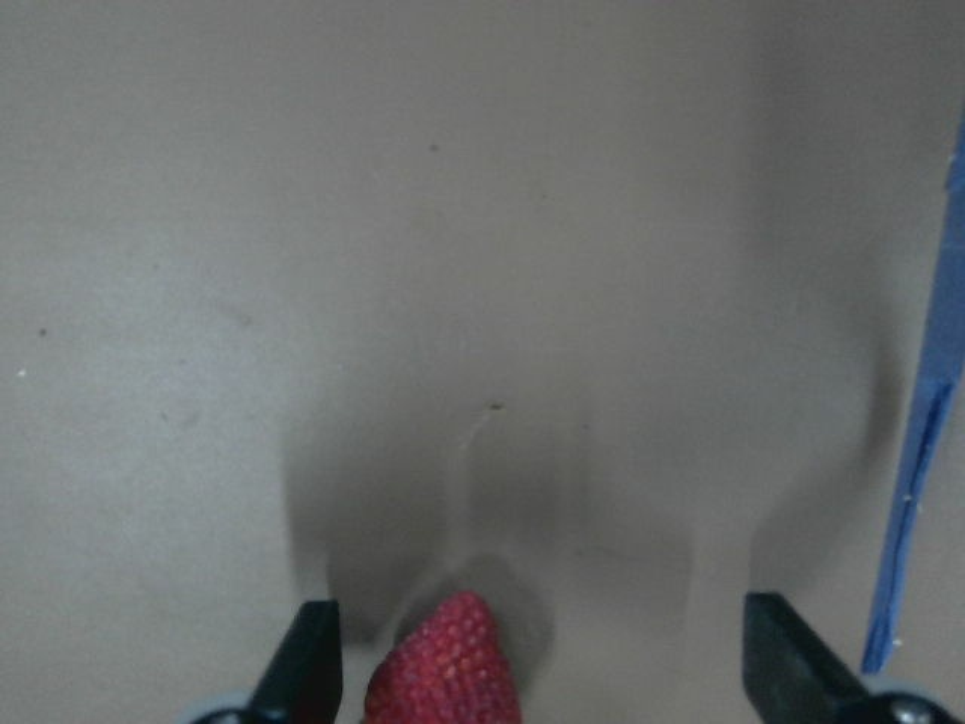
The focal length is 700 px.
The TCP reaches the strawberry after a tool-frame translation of 1.9 cm left, 0.1 cm down and 2.3 cm back.
